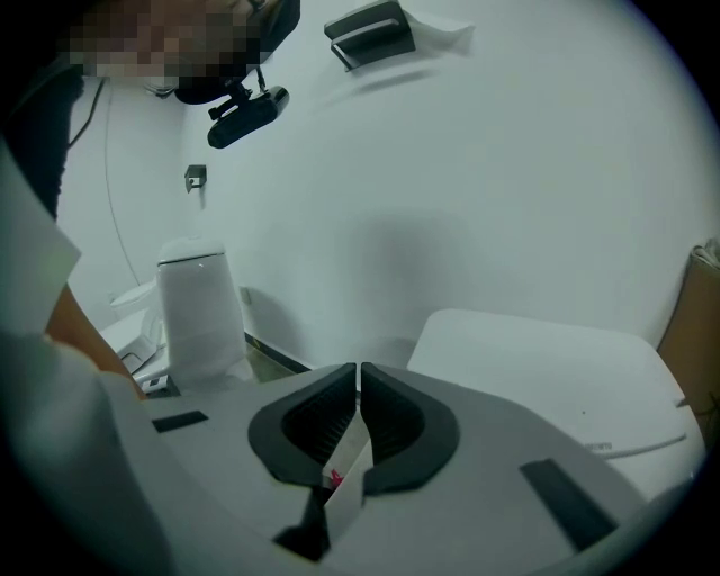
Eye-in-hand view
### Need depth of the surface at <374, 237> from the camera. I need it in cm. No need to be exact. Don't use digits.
thirty-four centimetres

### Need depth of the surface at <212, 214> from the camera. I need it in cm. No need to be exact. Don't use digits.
seventy-one centimetres

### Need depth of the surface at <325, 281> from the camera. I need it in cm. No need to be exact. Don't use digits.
forty-four centimetres

